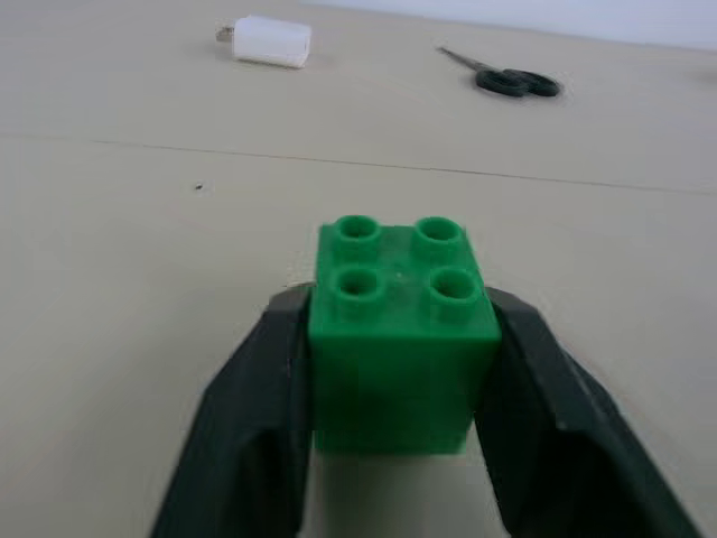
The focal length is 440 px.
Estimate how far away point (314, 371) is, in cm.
7.6
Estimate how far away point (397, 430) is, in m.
0.086
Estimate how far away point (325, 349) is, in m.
0.073
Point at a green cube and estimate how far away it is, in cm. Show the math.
Location: (401, 325)
Opposite edges: (308, 335), (501, 335)
Apparent size = 501 - 308 = 193 px
Actual size: about 3.1 cm
Distance from the camera = focal length * actual size / apparent size = 440 * 3.1 / 193 = 7.1 cm
